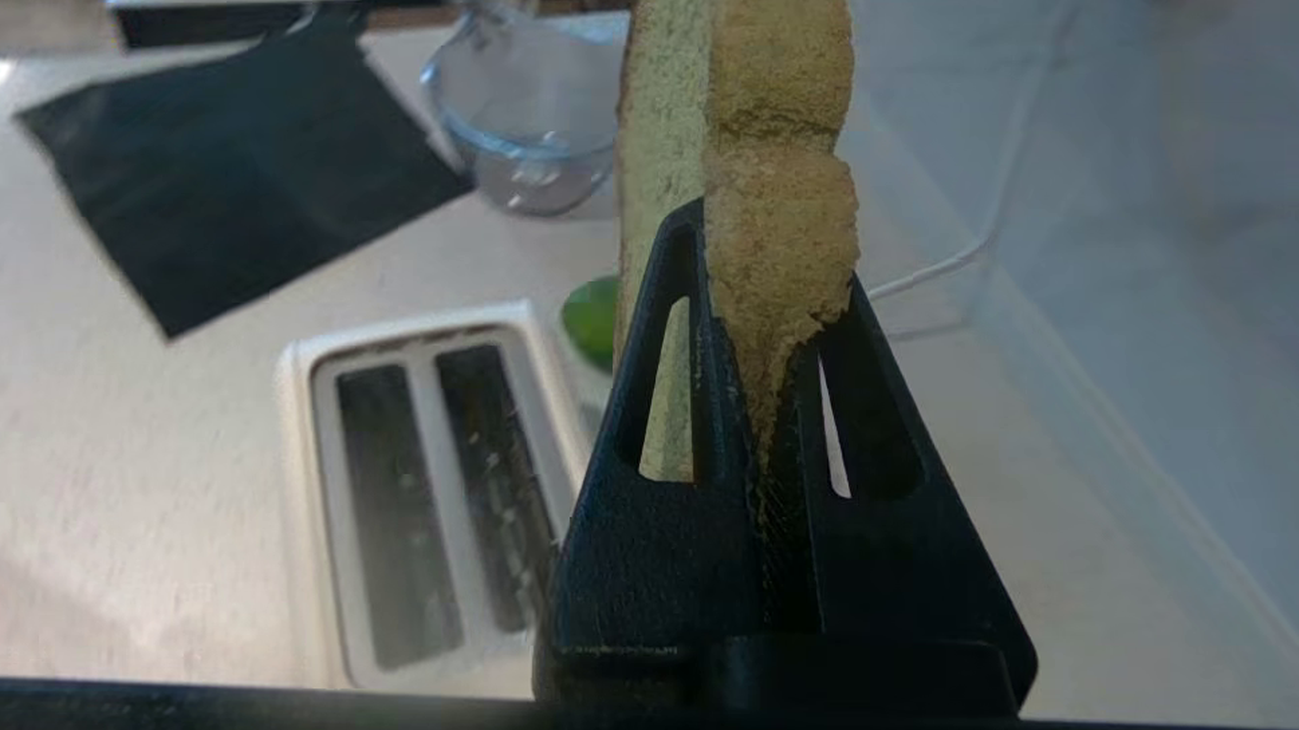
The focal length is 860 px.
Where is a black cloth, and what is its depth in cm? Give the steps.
Pixel: (247, 161)
Edge pixels: (91, 229), (381, 83)
Size in pixels = sqrt((381 - 91)**2 + (229 - 83)**2) = 325 px
Real size ~ 25.7 cm
Depth = focal length * real size / size in pixels = 860 * 25.7 / 325 = 68.0 cm
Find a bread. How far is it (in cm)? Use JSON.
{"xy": [736, 87], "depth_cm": 9.3}
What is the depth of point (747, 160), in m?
0.09
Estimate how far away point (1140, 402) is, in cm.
55.7
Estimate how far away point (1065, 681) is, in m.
0.50
